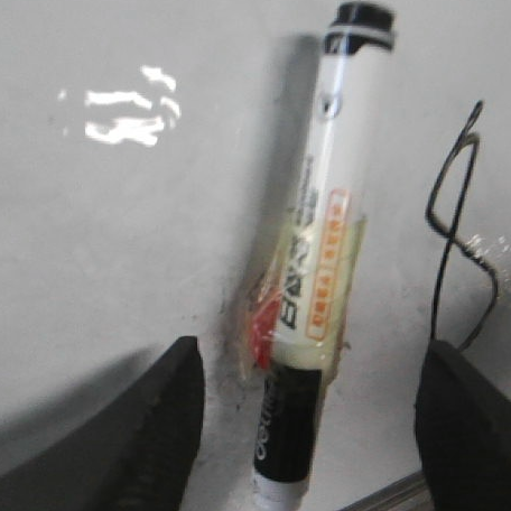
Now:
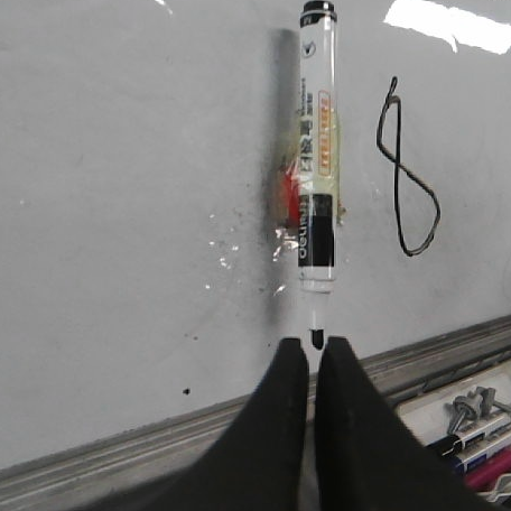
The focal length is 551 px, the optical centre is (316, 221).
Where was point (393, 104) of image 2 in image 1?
[467, 148]
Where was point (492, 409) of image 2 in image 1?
hidden
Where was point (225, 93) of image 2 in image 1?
[168, 169]
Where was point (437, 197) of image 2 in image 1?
[498, 277]
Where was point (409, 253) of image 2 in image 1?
hidden
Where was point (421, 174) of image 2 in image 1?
[483, 248]
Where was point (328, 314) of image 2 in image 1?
hidden
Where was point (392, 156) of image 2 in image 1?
[446, 229]
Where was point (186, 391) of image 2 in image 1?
out of view
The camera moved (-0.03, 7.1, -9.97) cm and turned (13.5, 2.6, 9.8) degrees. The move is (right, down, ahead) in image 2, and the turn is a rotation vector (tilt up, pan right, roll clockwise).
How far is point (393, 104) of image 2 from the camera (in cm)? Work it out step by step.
Match in image 1: (467, 148)
Lens distortion: small
Corrected for the turn = (467, 148) rotated by (-13.5, -2.6, -9.8) degrees = (436, 256)
Shift in y = 256 - 104 = 152 px
Pixels from centre = 256 - 221 = 35 px
Depth = (focal length * move down - pixels from centre * move ahead) / shift = (551 * 7.1 - 35 * (-9.97)) / 152 = (3912.1 - (-348.95)) / 152 = 4261.05 / 152 = 28.0 cm
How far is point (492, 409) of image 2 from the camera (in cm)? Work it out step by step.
Match in image 1: hidden, so can't triangulate
Estimated depth: about 52.7 cm
